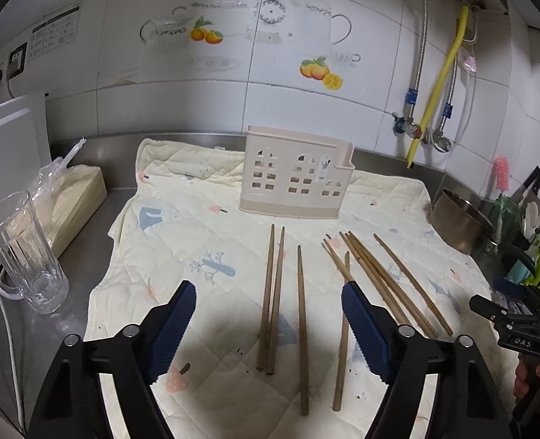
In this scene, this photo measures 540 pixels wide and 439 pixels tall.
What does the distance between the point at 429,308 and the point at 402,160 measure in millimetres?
410

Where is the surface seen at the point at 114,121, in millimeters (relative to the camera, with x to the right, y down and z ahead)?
(-330, -210, 373)

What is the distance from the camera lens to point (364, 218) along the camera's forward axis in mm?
454

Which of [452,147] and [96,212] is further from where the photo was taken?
[452,147]

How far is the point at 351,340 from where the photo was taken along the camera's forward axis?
8.63 inches

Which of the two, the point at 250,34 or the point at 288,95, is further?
the point at 288,95

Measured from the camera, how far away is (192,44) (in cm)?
32.5

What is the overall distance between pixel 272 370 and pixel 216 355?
5.5cm

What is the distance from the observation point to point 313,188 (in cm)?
38.7

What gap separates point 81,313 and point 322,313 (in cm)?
29.1

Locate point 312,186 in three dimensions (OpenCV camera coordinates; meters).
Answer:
(0.072, -0.056, 0.385)

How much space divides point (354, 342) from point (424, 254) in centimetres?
27.4

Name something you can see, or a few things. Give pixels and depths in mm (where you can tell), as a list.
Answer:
- utensil holder (297, 177): 372 mm
- glass mug (25, 255)
- quilted mat (207, 214): 377 mm
- board (2, 162)
- counter (92, 244): 281 mm

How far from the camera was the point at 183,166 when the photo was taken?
1.358 feet

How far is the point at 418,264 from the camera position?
0.345 metres

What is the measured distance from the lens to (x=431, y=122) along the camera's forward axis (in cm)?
46.1

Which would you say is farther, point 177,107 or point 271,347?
point 177,107

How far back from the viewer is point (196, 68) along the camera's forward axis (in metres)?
0.356
